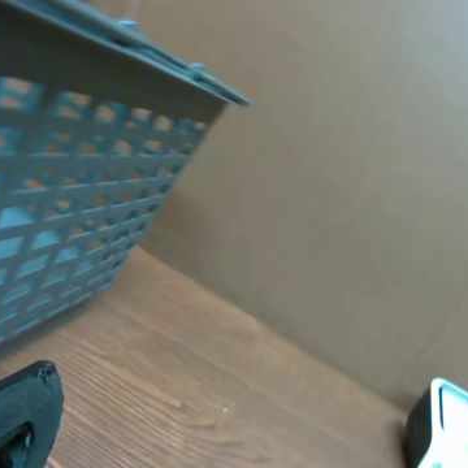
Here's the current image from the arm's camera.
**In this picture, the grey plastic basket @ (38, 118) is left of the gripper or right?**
left

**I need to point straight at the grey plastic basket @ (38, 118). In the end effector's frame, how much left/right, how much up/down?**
You'd move 11.2 cm to the left and 3.5 cm up.

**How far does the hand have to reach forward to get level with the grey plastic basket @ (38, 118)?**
12.9 cm in the pointing direction.

